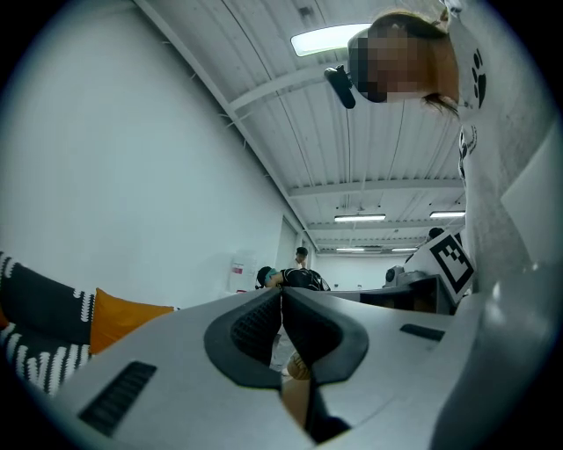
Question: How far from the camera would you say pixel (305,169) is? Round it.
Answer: 8 feet

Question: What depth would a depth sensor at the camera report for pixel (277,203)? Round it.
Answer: 10 feet

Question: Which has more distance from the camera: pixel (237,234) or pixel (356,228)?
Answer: pixel (356,228)

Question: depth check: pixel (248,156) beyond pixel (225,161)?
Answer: yes

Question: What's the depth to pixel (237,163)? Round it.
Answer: 6 feet

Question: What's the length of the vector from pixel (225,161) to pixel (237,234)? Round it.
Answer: 3 feet

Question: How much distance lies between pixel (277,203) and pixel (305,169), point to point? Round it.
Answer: 3 feet

